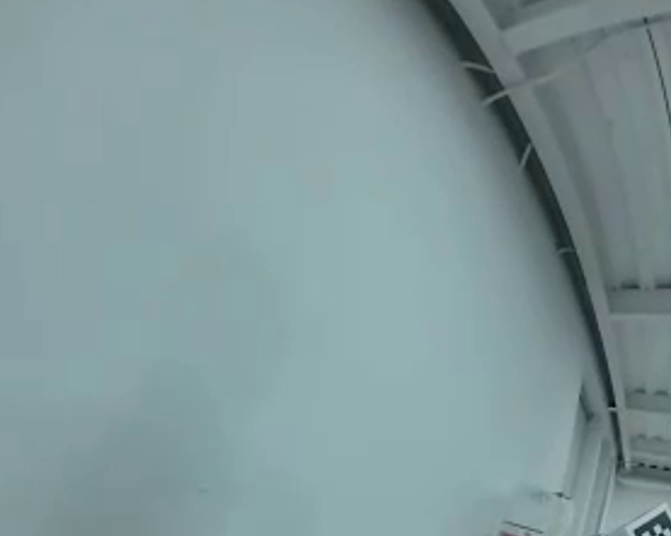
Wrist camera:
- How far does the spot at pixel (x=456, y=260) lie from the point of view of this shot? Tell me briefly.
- It's roughly 1.032 m from the lens.
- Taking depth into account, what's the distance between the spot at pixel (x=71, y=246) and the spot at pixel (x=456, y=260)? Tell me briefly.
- roughly 0.907 m
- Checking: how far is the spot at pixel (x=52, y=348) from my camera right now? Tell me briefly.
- 0.348 m or so.
